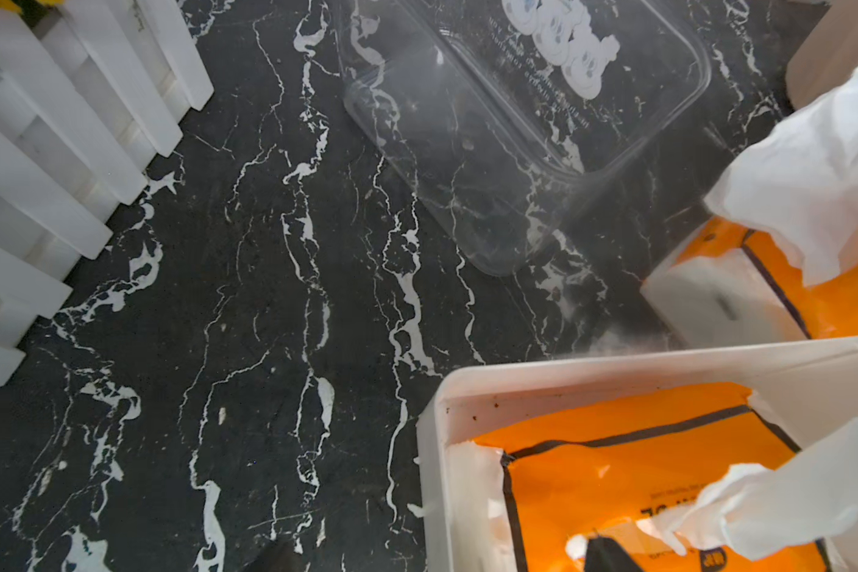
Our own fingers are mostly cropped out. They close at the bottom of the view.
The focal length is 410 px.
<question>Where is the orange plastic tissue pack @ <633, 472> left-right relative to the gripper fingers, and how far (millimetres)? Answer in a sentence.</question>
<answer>Compared with the fingertips, the orange plastic tissue pack @ <633, 472> sits off to the side by 76 millimetres to the right.</answer>
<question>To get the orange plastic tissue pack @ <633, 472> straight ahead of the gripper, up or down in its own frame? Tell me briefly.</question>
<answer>You'd move down.</answer>
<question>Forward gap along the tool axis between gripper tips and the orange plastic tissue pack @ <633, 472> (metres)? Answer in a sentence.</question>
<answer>The forward offset of the orange plastic tissue pack @ <633, 472> from the gripper's fingertips along the approach axis is 0.062 metres.</answer>
